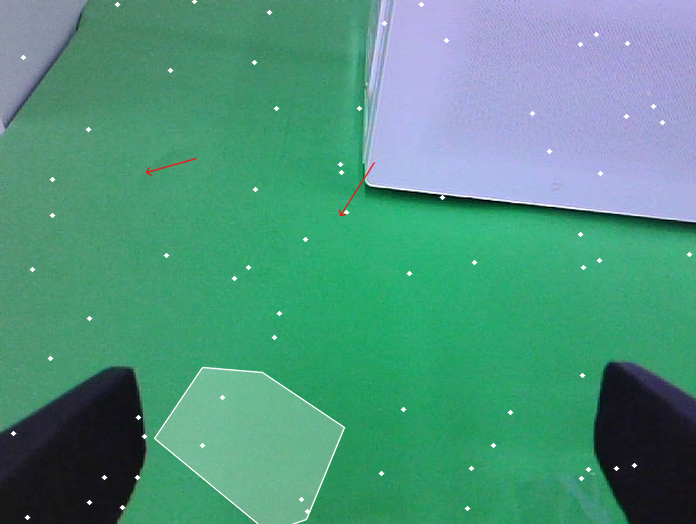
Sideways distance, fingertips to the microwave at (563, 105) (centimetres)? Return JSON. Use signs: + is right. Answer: {"right_cm": 10.8}
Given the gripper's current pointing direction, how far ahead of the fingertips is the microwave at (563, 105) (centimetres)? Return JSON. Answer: {"value_cm": 22.7}
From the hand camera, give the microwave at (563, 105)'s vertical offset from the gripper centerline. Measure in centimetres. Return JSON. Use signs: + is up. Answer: {"up_cm": 3.6}
